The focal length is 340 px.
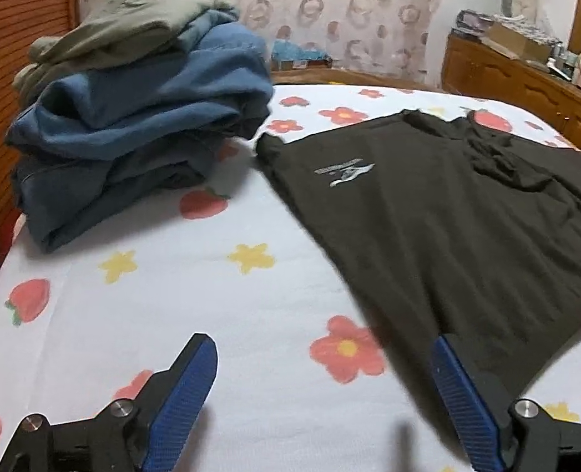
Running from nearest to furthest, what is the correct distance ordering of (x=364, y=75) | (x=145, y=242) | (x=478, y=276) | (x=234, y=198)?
(x=478, y=276), (x=145, y=242), (x=234, y=198), (x=364, y=75)

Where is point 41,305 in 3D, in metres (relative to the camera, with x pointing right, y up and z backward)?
(-0.146, -0.037, -0.158)

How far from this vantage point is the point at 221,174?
0.26 meters

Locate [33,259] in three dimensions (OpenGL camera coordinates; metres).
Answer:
(-0.175, -0.012, -0.184)

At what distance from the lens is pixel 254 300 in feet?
0.56

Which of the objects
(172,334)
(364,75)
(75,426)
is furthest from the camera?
(364,75)

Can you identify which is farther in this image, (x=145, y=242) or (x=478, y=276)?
(x=145, y=242)

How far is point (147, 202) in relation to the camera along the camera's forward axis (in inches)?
9.05

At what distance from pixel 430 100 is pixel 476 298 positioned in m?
0.33

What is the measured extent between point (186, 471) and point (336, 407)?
6.7 centimetres

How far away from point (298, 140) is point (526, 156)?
0.24m

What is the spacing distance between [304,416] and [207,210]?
5.77 inches

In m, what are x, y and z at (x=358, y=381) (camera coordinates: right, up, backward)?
(0.029, -0.063, -0.137)

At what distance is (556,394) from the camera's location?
0.397 ft

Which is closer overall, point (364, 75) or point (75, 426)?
point (75, 426)

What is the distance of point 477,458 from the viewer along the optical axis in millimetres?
61

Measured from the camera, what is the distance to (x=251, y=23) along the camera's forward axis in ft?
5.60

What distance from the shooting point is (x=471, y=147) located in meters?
0.30

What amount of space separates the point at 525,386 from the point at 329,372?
98 millimetres

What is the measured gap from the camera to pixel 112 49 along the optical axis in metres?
0.17

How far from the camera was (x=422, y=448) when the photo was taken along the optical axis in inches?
4.41

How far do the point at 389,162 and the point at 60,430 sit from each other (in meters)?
0.27
